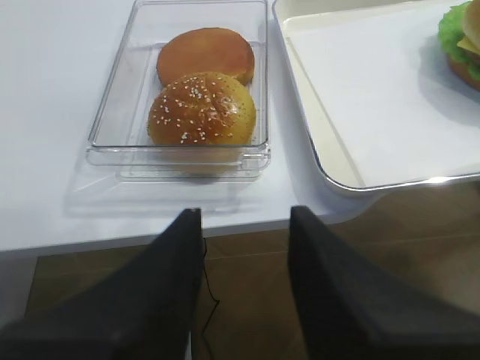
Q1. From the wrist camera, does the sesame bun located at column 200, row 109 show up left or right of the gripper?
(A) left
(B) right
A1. A

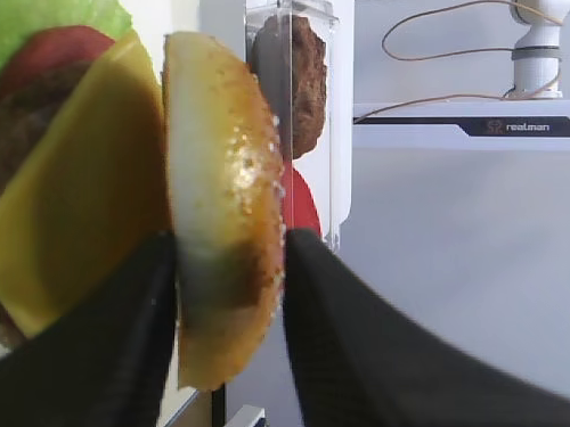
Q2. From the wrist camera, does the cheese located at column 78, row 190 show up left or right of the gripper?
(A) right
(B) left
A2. B

